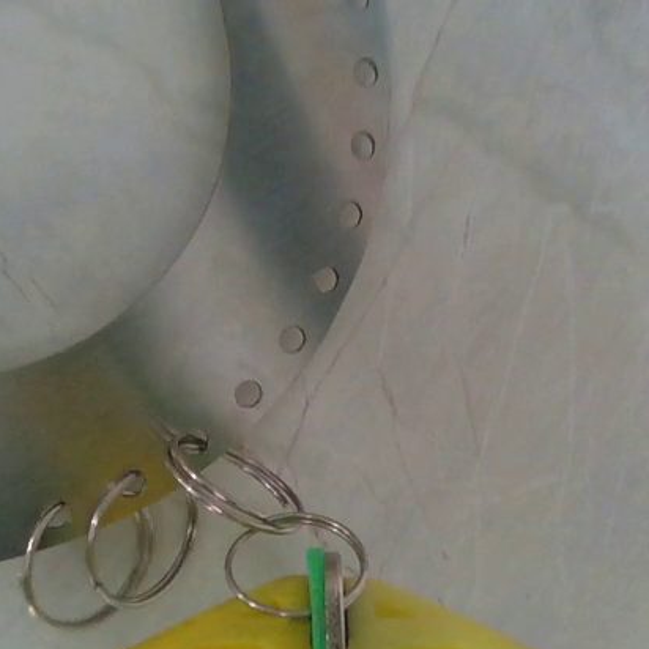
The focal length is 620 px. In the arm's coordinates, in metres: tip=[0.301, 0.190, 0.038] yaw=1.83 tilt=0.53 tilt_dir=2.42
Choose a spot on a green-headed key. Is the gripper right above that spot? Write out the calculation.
Green-headed key: at (322, 600)
Where the gripper would land: (265, 546)
Error right in the picture ≈ -0.008 m, after correcting for the viewing angle (in raw pixels, the point is right of the landing spot)
Error up in the picture ≈ 0.012 m, after correcting for the viewing angle (in raw pixels, the point is below the landing spot)
Picture right, in the arm's axes = (cos(yaw), sin(yaw)) = (cos(1.83), sin(1.83)) = (-0.256, 0.967)
Picture up, in the arm's axes = (-sin(yaw), cos(yaw)) = (-0.967, -0.256)
Move = error right × picture right + error up × picture up = -0.008 × (-0.256, 0.967) + 0.012 × (-0.967, -0.256) = (-0.010, -0.011) m
Target = tip + move = (0.301, 0.190) + (-0.010, -0.011) = (0.291, 0.179) m
Length of the move = √((-0.010)² + (-0.011)²) = 0.015 m
Lined up (within 0.02 m)? 0.015 < 0.02, so yes
